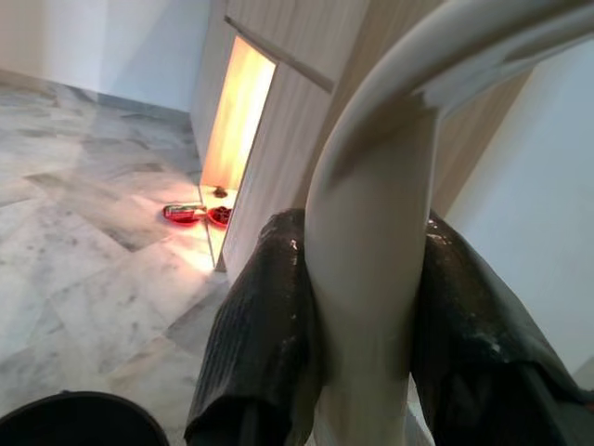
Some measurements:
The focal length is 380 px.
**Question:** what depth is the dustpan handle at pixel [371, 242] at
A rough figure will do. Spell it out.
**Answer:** fifty-nine millimetres

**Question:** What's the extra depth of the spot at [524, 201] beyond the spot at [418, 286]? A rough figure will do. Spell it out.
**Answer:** seven hundred thirty-four millimetres

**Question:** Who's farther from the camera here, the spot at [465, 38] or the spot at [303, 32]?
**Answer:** the spot at [303, 32]

